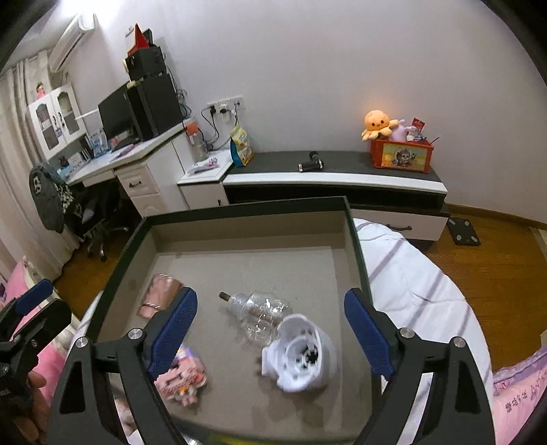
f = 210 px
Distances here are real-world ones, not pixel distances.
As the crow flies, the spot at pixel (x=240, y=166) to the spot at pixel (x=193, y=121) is 0.47 m.
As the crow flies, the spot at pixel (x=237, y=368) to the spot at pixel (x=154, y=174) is 1.06 m.
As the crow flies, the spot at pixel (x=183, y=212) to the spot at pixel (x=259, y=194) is 0.82 m.
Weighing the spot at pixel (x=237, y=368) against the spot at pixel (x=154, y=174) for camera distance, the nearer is the spot at pixel (x=237, y=368).
